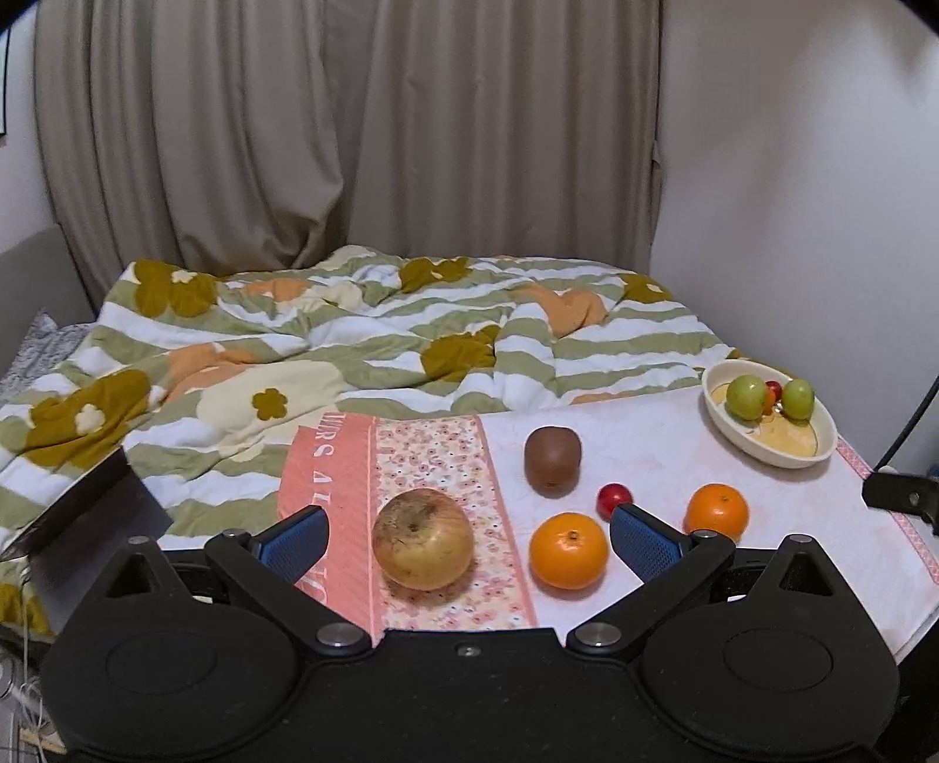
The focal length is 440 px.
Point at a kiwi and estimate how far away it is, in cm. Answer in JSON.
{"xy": [552, 456], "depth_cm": 37.5}
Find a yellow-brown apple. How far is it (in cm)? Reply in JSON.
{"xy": [424, 539], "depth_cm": 27.5}
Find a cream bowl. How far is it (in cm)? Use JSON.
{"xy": [824, 449], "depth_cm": 39.5}
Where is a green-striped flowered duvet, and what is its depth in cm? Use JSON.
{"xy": [364, 347], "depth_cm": 89.8}
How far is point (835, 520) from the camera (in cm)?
33.6
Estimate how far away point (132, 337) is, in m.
0.808
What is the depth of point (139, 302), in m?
0.827
